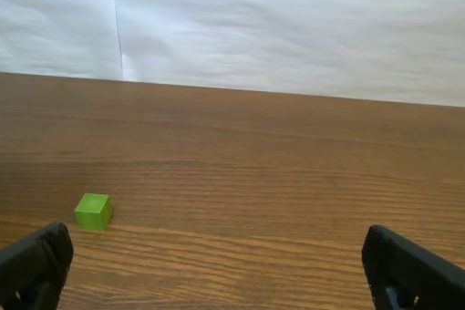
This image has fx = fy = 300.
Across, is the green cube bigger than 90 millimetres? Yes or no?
No.

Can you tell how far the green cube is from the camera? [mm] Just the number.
302

